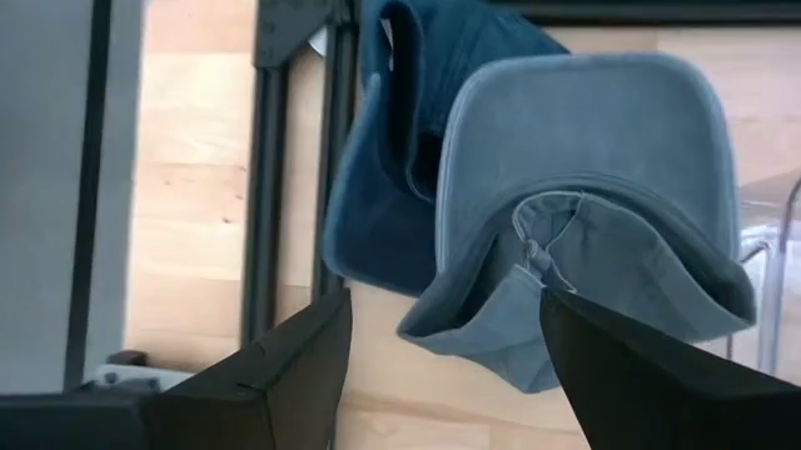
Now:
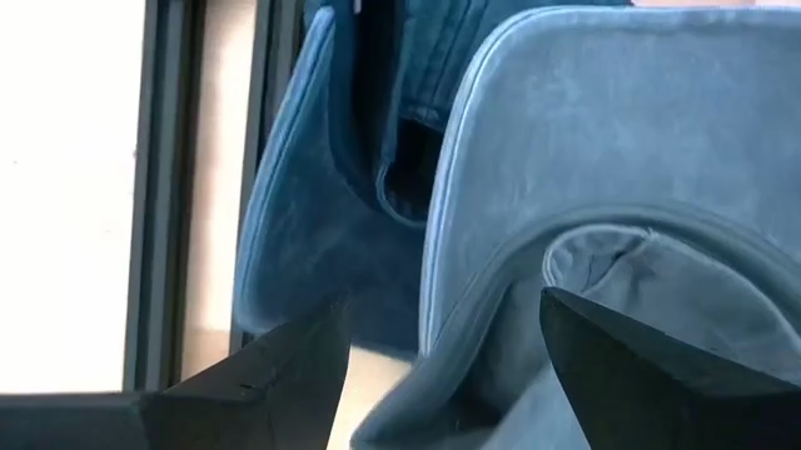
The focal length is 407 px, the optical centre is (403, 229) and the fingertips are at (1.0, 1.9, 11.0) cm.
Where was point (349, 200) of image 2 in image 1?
[389, 187]
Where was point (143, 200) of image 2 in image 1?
[253, 195]
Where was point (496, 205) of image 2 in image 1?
[481, 182]
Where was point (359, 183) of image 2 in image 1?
[396, 173]
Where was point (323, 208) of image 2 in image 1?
[376, 188]
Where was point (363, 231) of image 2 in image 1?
[398, 207]
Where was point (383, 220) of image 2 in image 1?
[410, 199]
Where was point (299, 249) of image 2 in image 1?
[361, 217]
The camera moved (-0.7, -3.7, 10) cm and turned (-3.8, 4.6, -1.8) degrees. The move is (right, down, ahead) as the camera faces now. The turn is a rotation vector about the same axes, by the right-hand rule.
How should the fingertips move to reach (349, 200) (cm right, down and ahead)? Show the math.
In image 1: (389, 187)
Lens distortion: small
Corrected for the turn = (389, 187) rotated by (3.8, -4.6, 1.8) degrees = (358, 158)
Shift in y = 158 − 200 = -42 px
Pixels from centre = 158 − 229 = -71 px
Depth = (focal length × move down − pixels from centre × move ahead) ÷ shift = (407 × (-3.7) − (-71) × 10) ÷ (-42) = (-1505.9 − (-710)) ÷ (-42) = -795.9 ÷ (-42) = 18.9 cm
Right of the camera = (x − centre x) × depth ÷ focal length = (349 − 403) × 18.9 ÷ 407 = -2.5 cm
Down from the camera = (y − centre y) × depth ÷ focal length = (200 − 229) × 18.9 ÷ 407 = -1.3 cm
Offset = (right, down, depth) − fingertips = (-2.5, -1.3, 18.9) − (1.0, 1.9, 11.0) = (-3.5, -3.2, 7.9) cm
Between the fingers? no
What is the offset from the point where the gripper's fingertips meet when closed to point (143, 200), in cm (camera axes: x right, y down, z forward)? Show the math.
In image 1: (253, 195)
Lens distortion: small
Corrected for the turn = (253, 195) rotated by (3.8, -4.6, 1.8) degrees = (215, 161)
Shift in x = 215 − 143 = 72 px
Pixels from centre = 215 − 403 = -188 px
Depth = (focal length × move right − pixels from centre × move ahead) ÷ shift = (407 × (-0.7) − (-188) × 10) ÷ 72 = (-284.9 − (-1880)) ÷ 72 = 1595.1 ÷ 72 = 22.2 cm
Right of the camera ≈ -14.4 cm
Down from the camera ≈ -1.6 cm
Offset = (right, down, depth) − fingertips = (-14.4, -1.6, 22.2) − (1.0, 1.9, 11.0) = (-15.4, -3.5, 11.2) cm
Between the fingers? no
